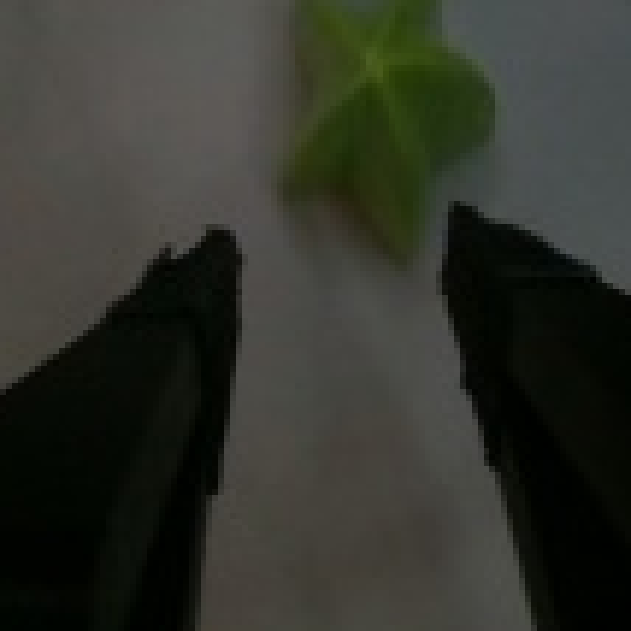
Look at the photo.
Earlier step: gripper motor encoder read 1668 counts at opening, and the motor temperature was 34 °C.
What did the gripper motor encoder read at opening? 1668 counts
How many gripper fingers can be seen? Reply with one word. Two
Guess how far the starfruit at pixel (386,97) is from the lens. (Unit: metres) The starfruit at pixel (386,97) appears at a camera distance of 0.176 m.
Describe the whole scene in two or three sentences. Two dark gripper fingers with rough-edged tips reach in from the lower left and lower right. Ahead of them, a green star-shaped object that looks like a starfruit rests on a plain greyish surface, partly cut off by the top edge. The image is dim and blurry.
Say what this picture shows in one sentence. A green star-shaped object lies on a plain greyish surface, just beyond the tips of two dark gripper fingers.
